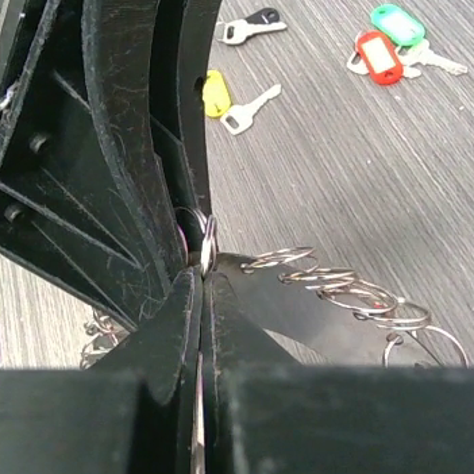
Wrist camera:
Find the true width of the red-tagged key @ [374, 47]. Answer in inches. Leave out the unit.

1

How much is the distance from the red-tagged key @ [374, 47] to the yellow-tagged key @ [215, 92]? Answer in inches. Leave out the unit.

5

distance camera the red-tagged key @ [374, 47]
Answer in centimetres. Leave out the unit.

39

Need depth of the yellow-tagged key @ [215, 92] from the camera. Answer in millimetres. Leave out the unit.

424

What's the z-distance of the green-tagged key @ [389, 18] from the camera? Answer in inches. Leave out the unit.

16

